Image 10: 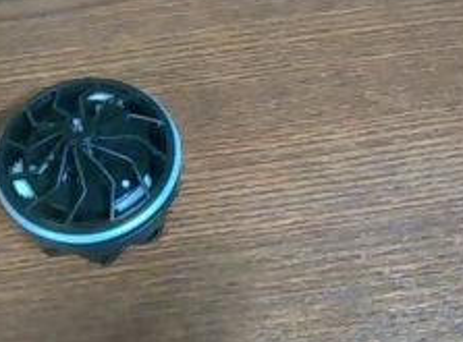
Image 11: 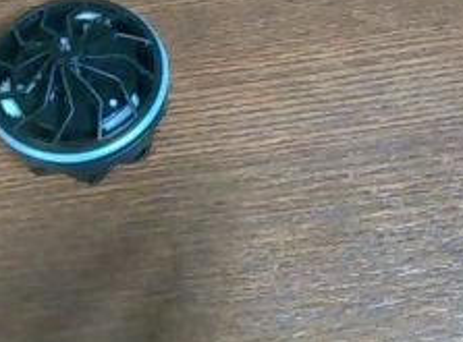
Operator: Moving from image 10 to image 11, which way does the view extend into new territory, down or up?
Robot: down
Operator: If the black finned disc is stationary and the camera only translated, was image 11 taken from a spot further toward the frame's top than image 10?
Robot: no
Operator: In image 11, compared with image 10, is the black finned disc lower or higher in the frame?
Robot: higher
